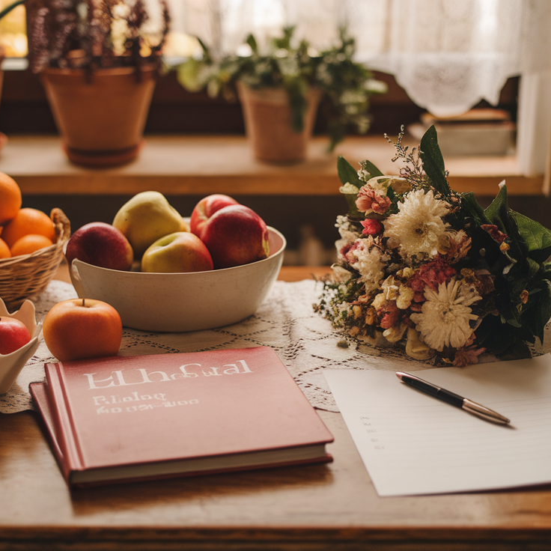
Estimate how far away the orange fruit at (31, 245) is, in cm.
99.6
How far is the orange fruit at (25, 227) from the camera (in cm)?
103.7
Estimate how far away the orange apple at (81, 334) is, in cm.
79.6
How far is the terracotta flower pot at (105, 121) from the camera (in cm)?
157.8
